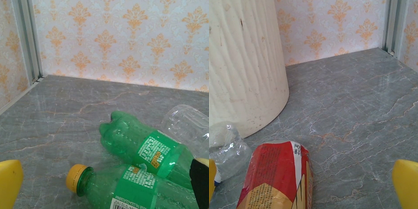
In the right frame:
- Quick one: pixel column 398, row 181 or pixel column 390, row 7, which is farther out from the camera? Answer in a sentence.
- Pixel column 390, row 7 is farther.
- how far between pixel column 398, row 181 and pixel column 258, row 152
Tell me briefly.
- Straight line: 11.9 cm.
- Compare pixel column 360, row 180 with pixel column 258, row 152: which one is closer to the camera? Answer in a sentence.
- Pixel column 258, row 152 is nearer.
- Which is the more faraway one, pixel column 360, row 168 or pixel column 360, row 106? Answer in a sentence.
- Pixel column 360, row 106 is more distant.
